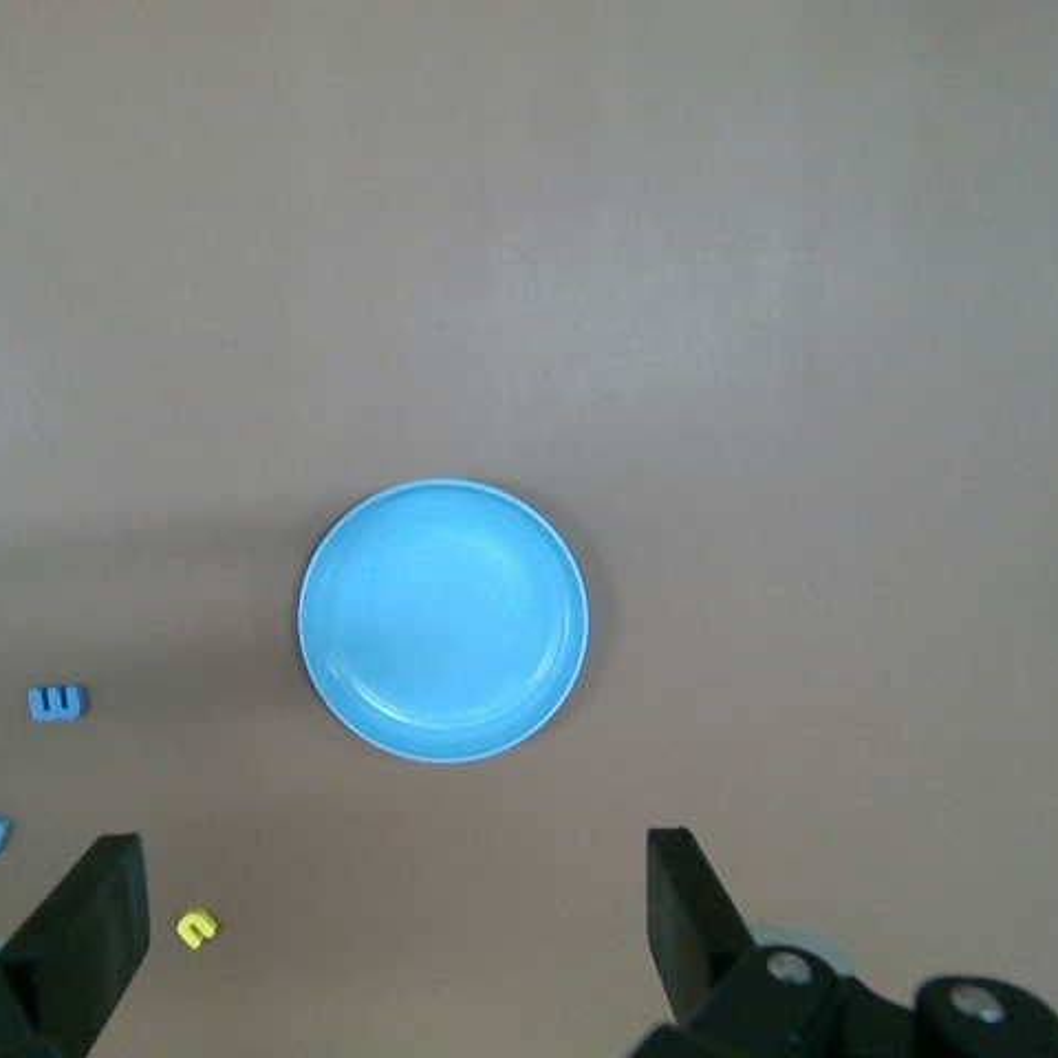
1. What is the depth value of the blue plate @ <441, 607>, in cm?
The blue plate @ <441, 607> sits about 59.9cm away.
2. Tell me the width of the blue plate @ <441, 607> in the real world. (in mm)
The blue plate @ <441, 607>: about 196mm.
